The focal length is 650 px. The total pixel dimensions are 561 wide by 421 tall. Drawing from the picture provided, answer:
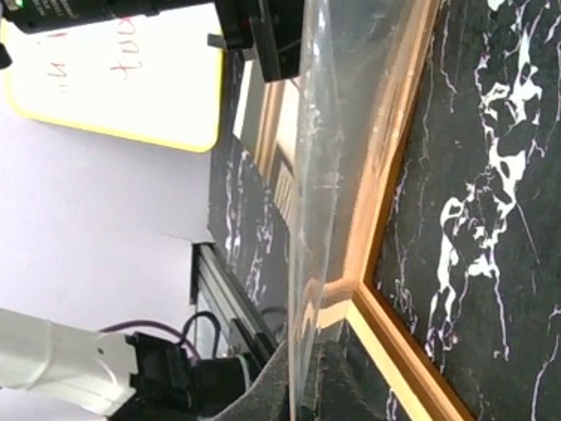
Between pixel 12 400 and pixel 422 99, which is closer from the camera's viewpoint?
pixel 422 99

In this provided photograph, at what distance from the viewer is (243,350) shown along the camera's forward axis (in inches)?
28.21

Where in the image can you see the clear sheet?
(349, 90)

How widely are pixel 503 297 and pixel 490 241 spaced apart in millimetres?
29

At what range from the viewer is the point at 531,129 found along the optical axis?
0.916 feet

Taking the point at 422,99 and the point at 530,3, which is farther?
the point at 422,99

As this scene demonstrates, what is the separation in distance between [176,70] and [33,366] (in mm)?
359

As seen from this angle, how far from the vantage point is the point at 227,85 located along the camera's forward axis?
29.87 inches

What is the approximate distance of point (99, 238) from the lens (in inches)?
35.93

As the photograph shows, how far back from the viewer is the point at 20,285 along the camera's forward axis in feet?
2.967

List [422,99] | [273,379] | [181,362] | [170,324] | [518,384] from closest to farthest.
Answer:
[273,379], [518,384], [422,99], [181,362], [170,324]

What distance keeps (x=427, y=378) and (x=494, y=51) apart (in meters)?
0.173

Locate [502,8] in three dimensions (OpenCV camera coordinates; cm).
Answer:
(10.3, -9.4, 30.1)

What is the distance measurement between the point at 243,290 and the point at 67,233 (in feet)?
0.976

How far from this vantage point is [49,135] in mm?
853

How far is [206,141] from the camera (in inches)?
29.98

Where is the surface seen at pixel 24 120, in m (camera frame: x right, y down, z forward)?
(-0.312, -0.108, 0.839)

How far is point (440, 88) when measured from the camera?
0.349 metres
